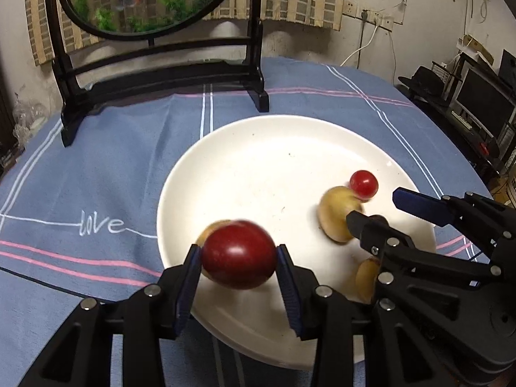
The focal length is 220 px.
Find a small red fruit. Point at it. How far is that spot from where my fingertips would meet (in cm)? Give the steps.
Where the fingertips would meet: at (236, 250), depth ~ 13.1 cm
Small red fruit: at (240, 252), depth ~ 9.4 cm
Forward = object depth - fingertip depth = 9.4 - 13.1 = -3.7 cm
Right of the fingertips ~ 0.2 cm
Down from the fingertips ~ -0.9 cm
Distance = sqrt(forward**2 + right**2 + down**2) = sqrt((-3.7)**2 + 0.2**2 + (-0.9)**2) = 3.8 cm
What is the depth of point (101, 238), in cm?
16.8
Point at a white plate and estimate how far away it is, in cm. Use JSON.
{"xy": [265, 170], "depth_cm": 23.1}
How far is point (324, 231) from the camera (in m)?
0.184
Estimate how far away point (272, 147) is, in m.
0.248
